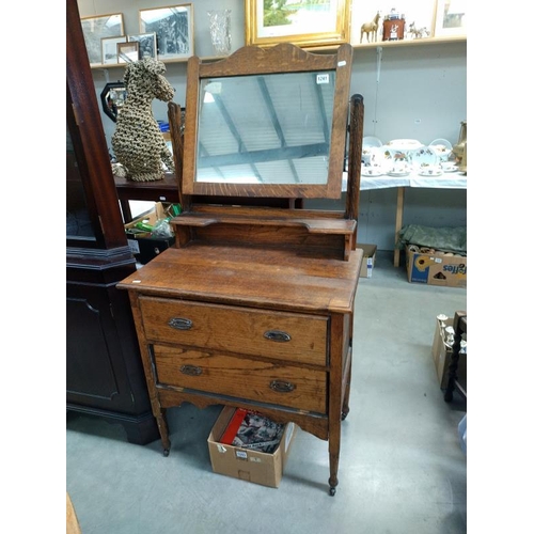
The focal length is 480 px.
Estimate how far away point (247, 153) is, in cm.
181.4
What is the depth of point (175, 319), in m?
1.684
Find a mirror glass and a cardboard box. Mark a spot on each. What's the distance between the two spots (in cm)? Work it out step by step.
Mirror glass: pixel (265, 128), depth ≈ 179.0 cm
Cardboard box: pixel (248, 456), depth ≈ 187.2 cm
Gap in the image plane ≈ 126.5 cm
Depth gap = 187.2 − 179.0 = 8.2 cm
Distance = √(gap in the image plane² + depth gap²) = √(126.5² + 8.2²) = 126.8 cm
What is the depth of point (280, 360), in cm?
163.8
